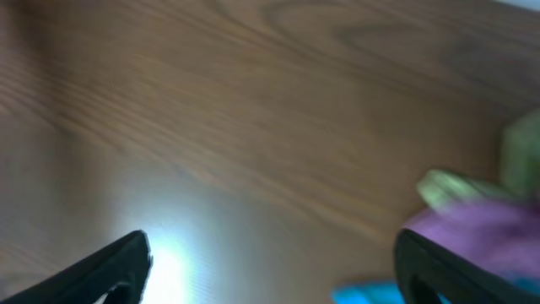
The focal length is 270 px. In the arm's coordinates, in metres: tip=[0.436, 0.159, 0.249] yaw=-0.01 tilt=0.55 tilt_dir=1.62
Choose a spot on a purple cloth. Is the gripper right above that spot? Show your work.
Purple cloth: pixel (486, 229)
Where the gripper would land: (276, 201)
Gap right in the picture ≈ 0.235 m
Gap up in the picture ≈ -0.027 m
Picture right, in the arm's axes = (cos(yaw), sin(yaw)) = (cos(-0.01), sin(-0.01)) = (1.000, -0.010)
Picture up, in the arm's axes = (-sin(yaw), cos(yaw)) = (0.010, 1.000)
Move = gap right × picture right + gap up × picture up = 0.235 × (1.000, -0.010) + (-0.027) × (0.010, 1.000) = (0.235, -0.029) m
New position = tip + move = (0.436, 0.159) + (0.235, -0.029) = (0.671, 0.130) m
Length of the move = √(0.235² + (-0.029)²) = 0.237 m
Lined up (within 0.02 m)? 0.237 ≥ 0.02, so no
